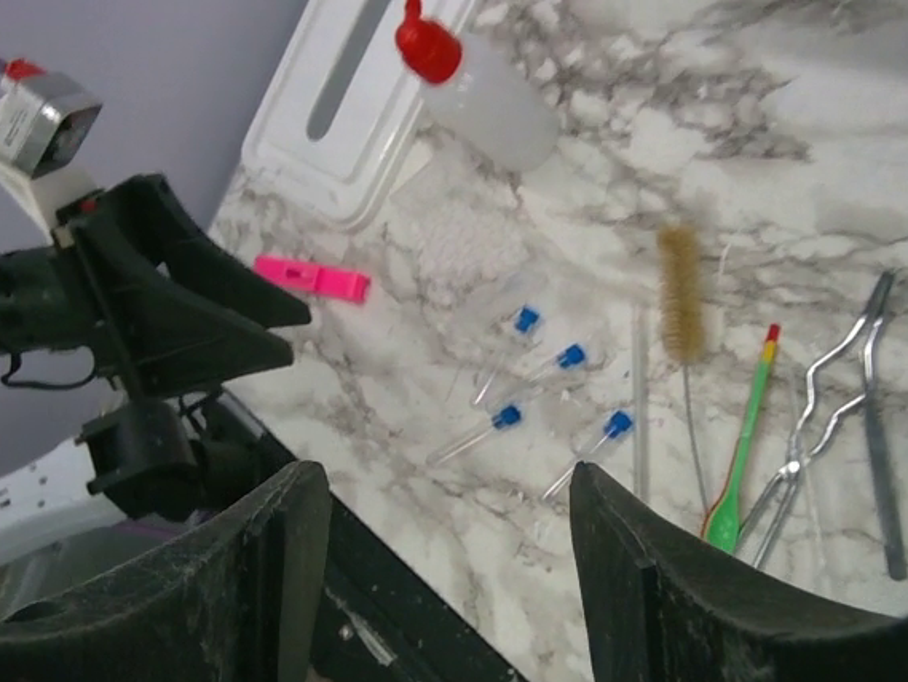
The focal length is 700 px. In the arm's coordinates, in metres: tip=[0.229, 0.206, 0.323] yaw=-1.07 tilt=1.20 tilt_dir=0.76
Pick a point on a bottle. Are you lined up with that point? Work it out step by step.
Bottle: at (484, 103)
Spot straight below the gripper: (761, 527)
Gap right in the picture ≈ -0.125 m
Gap up in the picture ≈ 0.274 m
Picture right, in the arm's axes = (cos(yaw), sin(yaw)) = (cos(-1.07), sin(-1.07)) = (0.480, -0.877)
Picture up, in the arm's axes = (-sin(yaw), cos(yaw)) = (0.877, 0.480)
Move = gap right · picture right + gap up · picture up = -0.125 · (0.480, -0.877) + 0.274 · (0.877, 0.480) = (0.180, 0.241) m
Goal = tip + move = (0.229, 0.206) + (0.180, 0.241) = (0.409, 0.447) m
Distance to move = √(0.180² + 0.241²) = 0.301 m
Lined up (within 0.02 m)? 0.301 ≥ 0.02, so no
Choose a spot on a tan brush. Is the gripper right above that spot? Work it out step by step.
Tan brush: at (680, 286)
Spot straight below the gripper: (761, 527)
Gap right in the picture ≈ -0.030 m
Gap up in the picture ≈ 0.150 m
Picture right, in the arm's axes = (cos(yaw), sin(yaw)) = (cos(-1.07), sin(-1.07)) = (0.480, -0.877)
Picture up, in the arm's axes = (-sin(yaw), cos(yaw)) = (0.877, 0.480)
Move = gap right · picture right + gap up · picture up = -0.030 · (0.480, -0.877) + 0.150 · (0.877, 0.480) = (0.117, 0.098) m
Goal = tip + move = (0.229, 0.206) + (0.117, 0.098) = (0.346, 0.304) m
Distance to move = √(0.117² + 0.098²) = 0.153 m
Lined up (within 0.02 m)? 0.153 ≥ 0.02, so no
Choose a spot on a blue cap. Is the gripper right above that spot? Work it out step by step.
Blue cap: at (573, 355)
Spot straight below the gripper: (761, 527)
Gap right in the picture ≈ -0.107 m
Gap up in the picture ≈ 0.119 m
Picture right, in the arm's axes = (cos(yaw), sin(yaw)) = (cos(-1.07), sin(-1.07)) = (0.480, -0.877)
Picture up, in the arm's axes = (-sin(yaw), cos(yaw)) = (0.877, 0.480)
Move = gap right · picture right + gap up · picture up = -0.107 · (0.480, -0.877) + 0.119 · (0.877, 0.480) = (0.053, 0.151) m
Goal = tip + move = (0.229, 0.206) + (0.053, 0.151) = (0.282, 0.357) m
Distance to move = √(0.053² + 0.151²) = 0.160 m
Lined up (within 0.02 m)? 0.160 ≥ 0.02, so no
